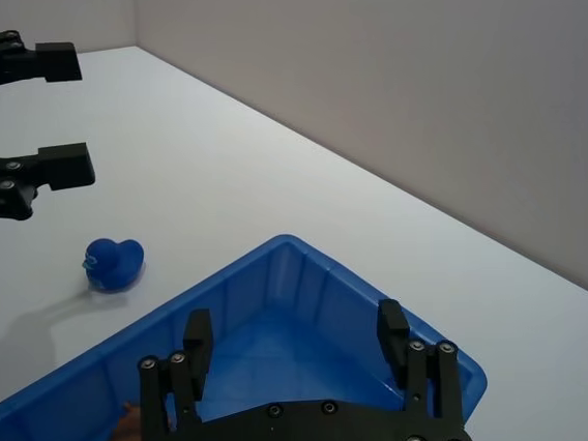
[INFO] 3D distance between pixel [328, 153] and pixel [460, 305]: 11 inches.
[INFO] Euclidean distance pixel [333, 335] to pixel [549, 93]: 12 inches.
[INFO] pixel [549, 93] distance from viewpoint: 16 inches.
